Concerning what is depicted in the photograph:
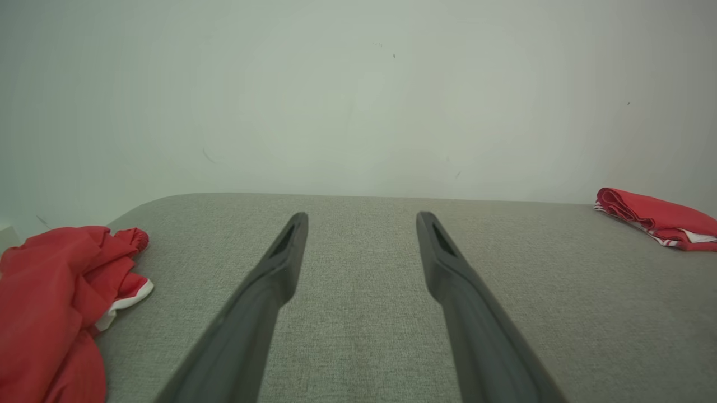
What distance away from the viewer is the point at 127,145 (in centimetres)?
56.6

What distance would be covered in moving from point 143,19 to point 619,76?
38.25 inches

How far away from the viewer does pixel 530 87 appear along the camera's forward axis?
555 mm

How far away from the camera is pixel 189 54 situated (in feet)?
1.660

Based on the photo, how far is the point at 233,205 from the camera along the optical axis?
0.411m

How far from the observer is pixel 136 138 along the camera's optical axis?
56.1 centimetres

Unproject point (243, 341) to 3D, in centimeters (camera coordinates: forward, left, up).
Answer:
(6.1, 2.6, -3.0)

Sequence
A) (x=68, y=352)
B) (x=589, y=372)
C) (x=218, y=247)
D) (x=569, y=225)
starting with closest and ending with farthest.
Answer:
(x=68, y=352) → (x=589, y=372) → (x=218, y=247) → (x=569, y=225)

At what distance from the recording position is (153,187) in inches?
23.79

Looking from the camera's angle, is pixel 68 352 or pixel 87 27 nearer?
pixel 68 352

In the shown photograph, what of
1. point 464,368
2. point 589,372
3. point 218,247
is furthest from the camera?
point 218,247

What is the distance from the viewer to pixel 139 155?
57.5cm

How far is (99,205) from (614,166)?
4.086ft

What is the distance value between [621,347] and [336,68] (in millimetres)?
573

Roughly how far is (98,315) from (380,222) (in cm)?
29.7

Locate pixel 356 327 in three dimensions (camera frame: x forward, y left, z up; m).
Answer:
(0.220, 0.001, -0.095)

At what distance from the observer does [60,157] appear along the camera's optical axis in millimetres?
567

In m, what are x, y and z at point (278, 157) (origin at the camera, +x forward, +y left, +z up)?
(0.593, 0.175, 0.120)

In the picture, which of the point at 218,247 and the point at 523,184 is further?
the point at 523,184

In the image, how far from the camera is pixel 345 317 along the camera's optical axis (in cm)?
22.7

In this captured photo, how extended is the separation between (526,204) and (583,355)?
321 mm

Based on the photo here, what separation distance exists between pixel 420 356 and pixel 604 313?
0.190 metres
